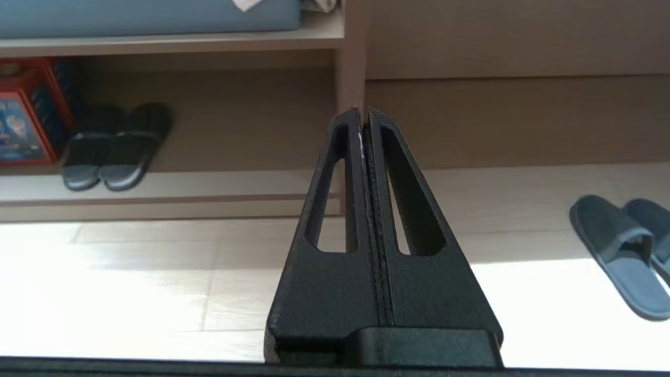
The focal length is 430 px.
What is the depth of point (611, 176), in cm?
102.5
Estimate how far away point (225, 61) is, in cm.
123.3
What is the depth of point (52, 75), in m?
0.969
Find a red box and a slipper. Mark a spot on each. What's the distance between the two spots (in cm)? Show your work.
Red box: pixel (7, 99), depth ~ 86.6 cm
Slipper: pixel (617, 239), depth ~ 82.6 cm
Difference in the image plane ~ 123.5 cm
Depth difference = 86.6 - 82.6 = 4.0 cm
Total distance = sqrt(difference in the image plane**2 + depth difference**2) = sqrt(123.5**2 + 4.0**2) = 123.6 cm
